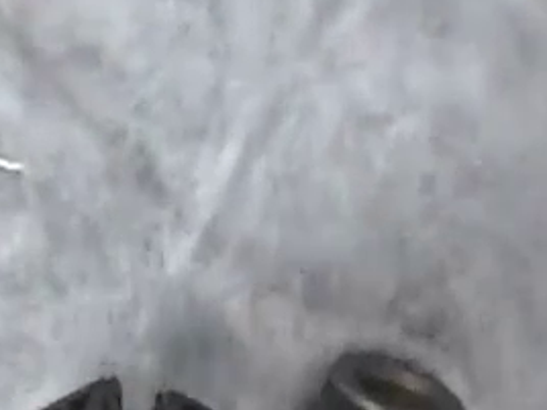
1. How far off is the spot at (47, 237) from whoever took this picture? In m, please. Answer in JSON.
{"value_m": 0.116}
2. Distance of the spot at (458, 13) from the lens? In m, please. Answer in JSON.
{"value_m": 0.114}
3. How far is the spot at (111, 80) located from the spot at (141, 209)? In m, please. Answer in JSON.
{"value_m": 0.016}
4. distance from the spot at (11, 217) to the spot at (282, 207)? In m, please. Answer in JSON.
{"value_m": 0.035}
5. How far is it from the spot at (229, 33) over to the spot at (47, 237)? In m, please. Answer in JSON.
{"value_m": 0.034}
6. Find the depth of the spot at (11, 217). In m, please. Answer in JSON.
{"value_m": 0.115}
7. Could you estimate how far the spot at (141, 209) is from the camera? In m, please. Answer in JSON.
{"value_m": 0.116}
8. What distance separates the spot at (229, 33) from the camera? In m, please. Answer in JSON.
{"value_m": 0.113}
